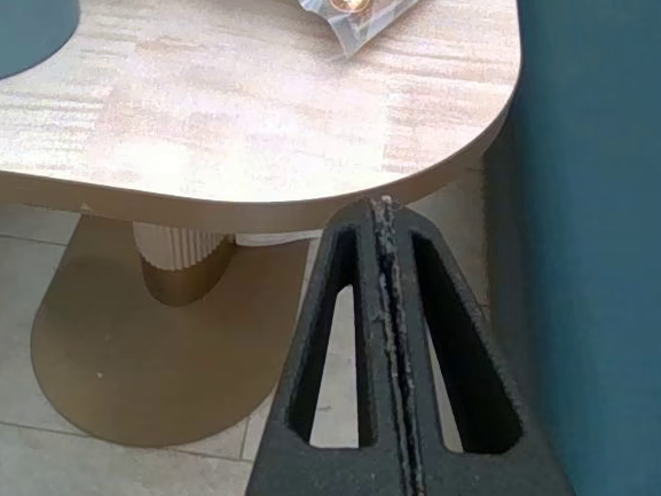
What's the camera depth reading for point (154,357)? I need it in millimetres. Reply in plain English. Its depth is about 979mm.
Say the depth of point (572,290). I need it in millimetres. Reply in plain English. I'd estimate 619mm.
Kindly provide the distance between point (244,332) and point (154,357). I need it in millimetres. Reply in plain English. Approximately 126mm.
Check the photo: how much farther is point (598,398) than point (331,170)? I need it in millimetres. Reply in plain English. Point (598,398) is 243mm farther back.
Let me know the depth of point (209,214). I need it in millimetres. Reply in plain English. 303mm or so.
